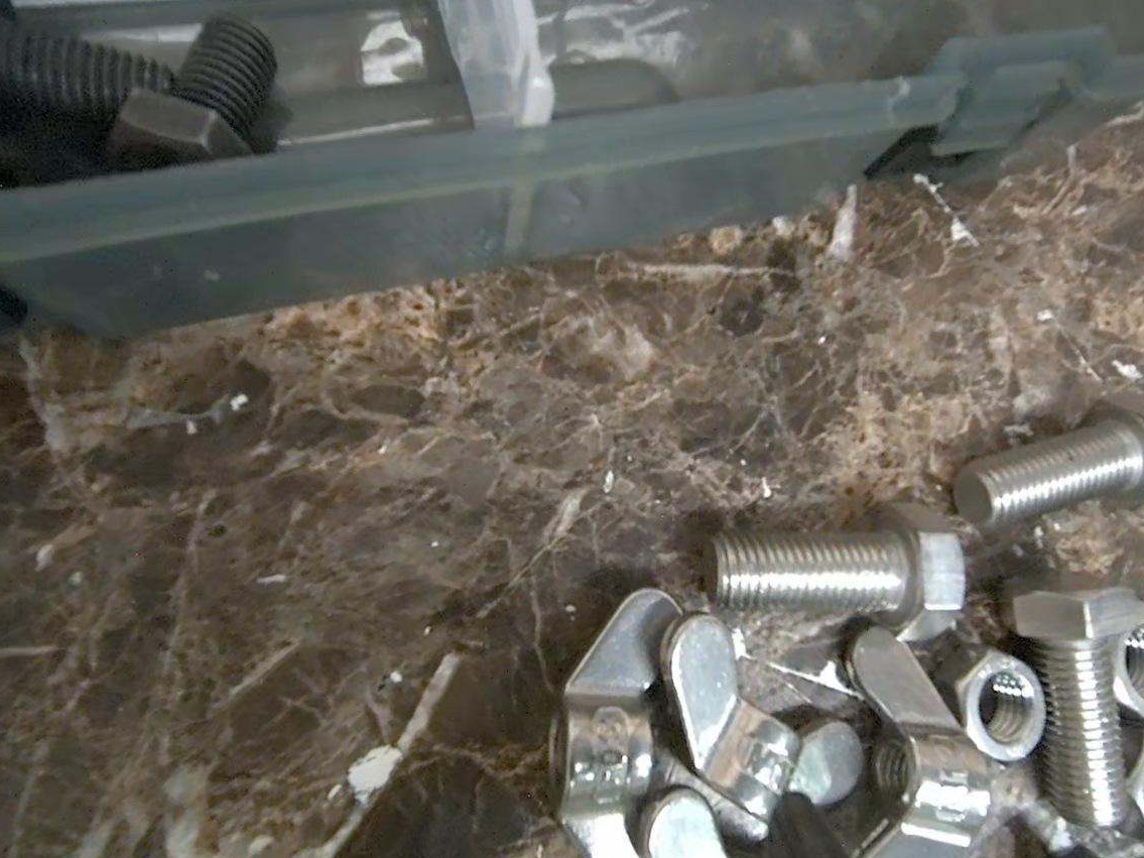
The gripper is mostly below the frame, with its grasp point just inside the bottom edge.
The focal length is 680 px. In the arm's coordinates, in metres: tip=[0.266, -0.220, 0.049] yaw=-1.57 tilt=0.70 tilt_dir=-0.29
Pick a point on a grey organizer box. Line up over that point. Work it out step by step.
Grey organizer box: pixel (646, 146)
Where the gripper would land: (575, 790)
Error right in the image: about 0.005 m
Error up in the image: about 0.095 m
Image right, in the arm's axes = (cos(yaw), sin(yaw)) = (cos(-1.57), sin(-1.57)) = (0.001, -1.000)
Image up, in the arm's axes = (-sin(yaw), cos(yaw)) = (1.000, 0.001)
Move = error right * image right + error up * image up = 0.005 * (0.001, -1.000) + 0.095 * (1.000, 0.001) = (0.095, -0.005) m
Goal = tip + move = (0.266, -0.220) + (0.095, -0.005) = (0.361, -0.225) m
Length of the move = sqrt(0.095^2 + (-0.005)^2) = 0.095 m
Already lined up (within 0.02 m)? 0.095 >= 0.02, so no
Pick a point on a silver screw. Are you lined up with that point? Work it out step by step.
Silver screw: pixel (1130, 458)
Where the gripper would land: (575, 790)
Error right in the image: about 0.130 m
Error up in the image: about 0.060 m
Image right, in the arm's axes = (cos(yaw), sin(yaw)) = (cos(-1.57), sin(-1.57)) = (0.001, -1.000)
Image up, in the arm's axes = (-sin(yaw), cos(yaw)) = (1.000, 0.001)
Move = error right * image right + error up * image up = 0.130 * (0.001, -1.000) + 0.060 * (1.000, 0.001) = (0.060, -0.130) m
Goal = tip + move = (0.266, -0.220) + (0.060, -0.130) = (0.326, -0.350) m
Length of the move = sqrt(0.060^2 + (-0.130)^2) = 0.143 m
Lined up (within 0.02 m)? 0.143 >= 0.02, so no
